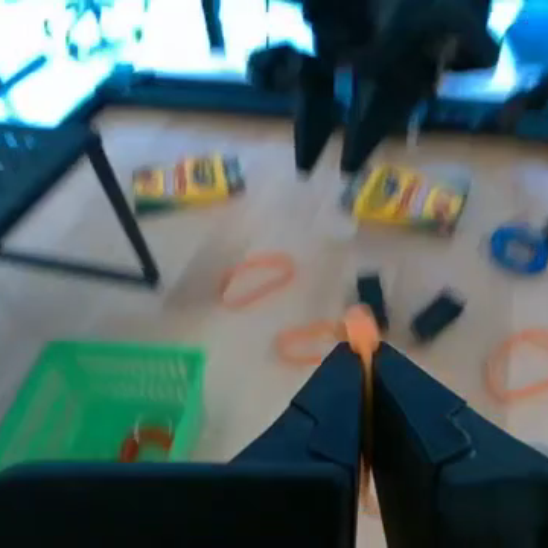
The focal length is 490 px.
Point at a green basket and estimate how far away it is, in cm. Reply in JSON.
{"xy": [101, 387], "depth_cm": 34.9}
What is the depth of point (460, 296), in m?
0.41
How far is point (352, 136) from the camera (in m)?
0.31
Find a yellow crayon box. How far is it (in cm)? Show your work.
Location: (203, 181)
Endpoints: (133, 189), (241, 176)
Apparent size = √((241 - 133)² + (189 - 176)²) = 109 px
Actual size ≈ 11.4 cm
Depth = focal length · actual size / apparent size = 490 · 11.4 / 109 = 51.2 cm
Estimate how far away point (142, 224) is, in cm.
49.7
